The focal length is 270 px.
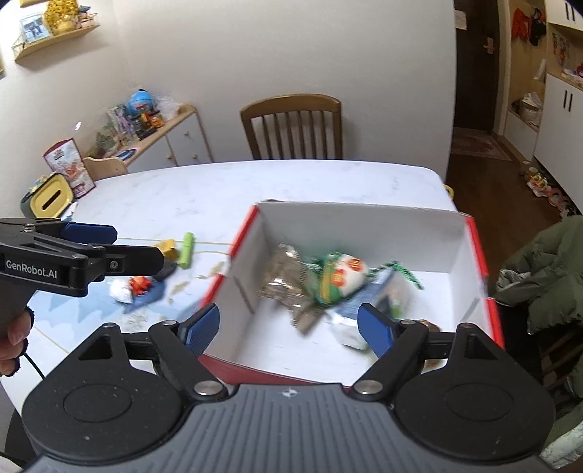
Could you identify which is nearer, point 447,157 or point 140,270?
point 140,270

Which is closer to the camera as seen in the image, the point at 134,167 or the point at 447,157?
the point at 134,167

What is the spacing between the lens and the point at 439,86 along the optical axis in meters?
0.945

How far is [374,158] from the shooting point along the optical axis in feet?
4.236

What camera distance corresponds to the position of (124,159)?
88.3 centimetres

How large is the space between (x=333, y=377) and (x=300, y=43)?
123.0 cm

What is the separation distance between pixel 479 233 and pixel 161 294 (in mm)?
1656

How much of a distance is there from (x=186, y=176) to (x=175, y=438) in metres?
0.751

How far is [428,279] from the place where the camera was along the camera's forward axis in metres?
0.349

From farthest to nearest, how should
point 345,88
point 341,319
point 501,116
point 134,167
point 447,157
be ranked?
point 501,116 > point 447,157 > point 345,88 > point 134,167 > point 341,319

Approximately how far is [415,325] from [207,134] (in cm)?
150.7

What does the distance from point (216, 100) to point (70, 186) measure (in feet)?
2.697

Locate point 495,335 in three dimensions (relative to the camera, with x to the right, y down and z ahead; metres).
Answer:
(0.179, 0.080, 0.177)

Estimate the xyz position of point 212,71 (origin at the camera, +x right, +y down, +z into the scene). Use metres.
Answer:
(-0.371, -0.837, 1.108)

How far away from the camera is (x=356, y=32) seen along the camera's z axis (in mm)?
875

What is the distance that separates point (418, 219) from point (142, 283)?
43.6 cm

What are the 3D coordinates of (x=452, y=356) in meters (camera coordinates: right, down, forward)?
(0.048, 0.034, 0.065)

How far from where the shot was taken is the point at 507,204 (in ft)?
4.842

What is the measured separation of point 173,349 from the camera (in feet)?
0.236

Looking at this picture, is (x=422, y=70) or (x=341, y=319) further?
(x=422, y=70)

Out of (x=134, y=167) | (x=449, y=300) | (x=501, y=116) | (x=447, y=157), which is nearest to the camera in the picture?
(x=449, y=300)

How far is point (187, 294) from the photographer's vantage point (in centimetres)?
40.5

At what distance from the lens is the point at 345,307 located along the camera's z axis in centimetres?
30.7
